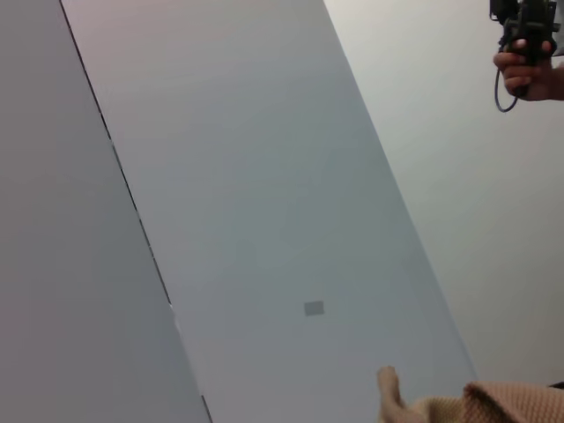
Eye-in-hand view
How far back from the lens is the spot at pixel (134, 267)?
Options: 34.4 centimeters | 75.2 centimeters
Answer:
75.2 centimeters
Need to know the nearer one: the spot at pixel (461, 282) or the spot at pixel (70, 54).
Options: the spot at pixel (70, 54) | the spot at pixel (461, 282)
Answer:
the spot at pixel (70, 54)
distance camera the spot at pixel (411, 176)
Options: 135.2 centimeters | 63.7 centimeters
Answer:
135.2 centimeters
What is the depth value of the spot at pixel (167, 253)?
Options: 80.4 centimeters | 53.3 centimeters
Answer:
80.4 centimeters
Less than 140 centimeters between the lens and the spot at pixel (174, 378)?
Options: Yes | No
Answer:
Yes
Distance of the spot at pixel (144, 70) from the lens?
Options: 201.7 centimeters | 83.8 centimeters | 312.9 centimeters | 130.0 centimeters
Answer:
83.8 centimeters
